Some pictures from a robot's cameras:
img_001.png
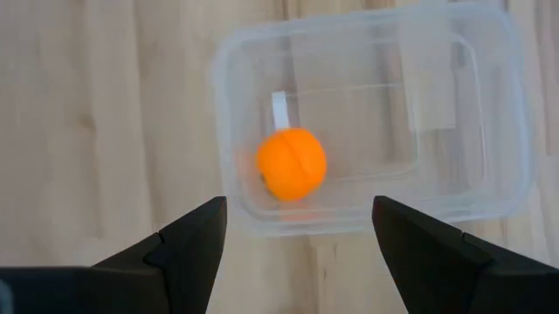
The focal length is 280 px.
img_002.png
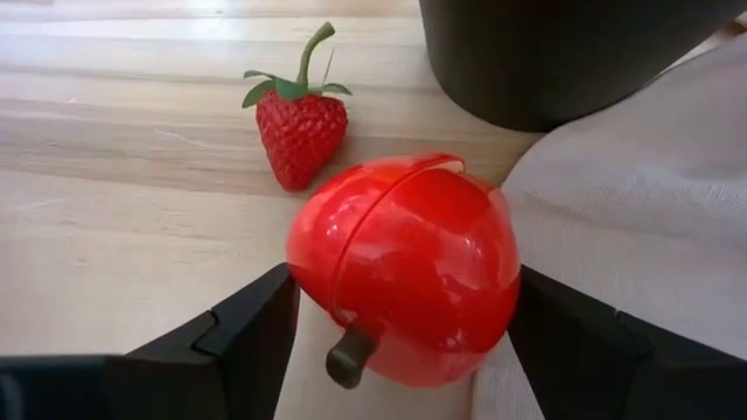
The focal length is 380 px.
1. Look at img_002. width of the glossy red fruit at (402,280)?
Around 0.048 m, I'd say.
